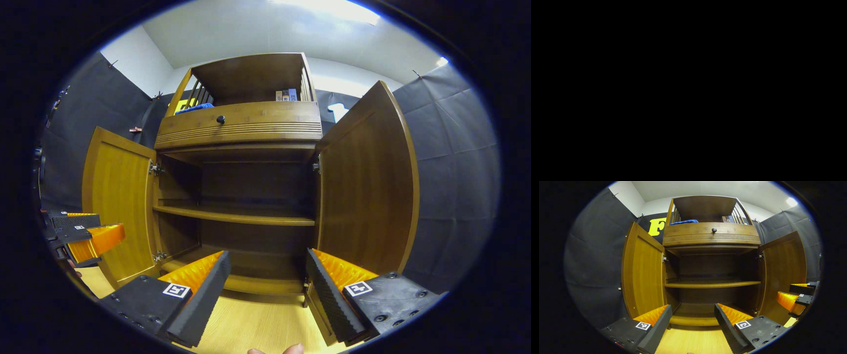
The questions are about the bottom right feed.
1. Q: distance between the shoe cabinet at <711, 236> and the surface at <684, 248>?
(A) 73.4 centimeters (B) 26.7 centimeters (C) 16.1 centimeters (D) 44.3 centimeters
(C)
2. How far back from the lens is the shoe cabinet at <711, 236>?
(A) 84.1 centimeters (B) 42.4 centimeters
(B)
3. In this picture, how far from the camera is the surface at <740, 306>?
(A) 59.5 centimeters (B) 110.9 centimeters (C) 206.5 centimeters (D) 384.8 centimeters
(A)
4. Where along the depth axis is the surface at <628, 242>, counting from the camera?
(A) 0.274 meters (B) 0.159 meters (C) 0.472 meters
(B)
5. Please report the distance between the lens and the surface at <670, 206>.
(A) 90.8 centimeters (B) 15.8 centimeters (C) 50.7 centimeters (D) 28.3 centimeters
(C)
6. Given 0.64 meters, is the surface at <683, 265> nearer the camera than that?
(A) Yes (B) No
(B)
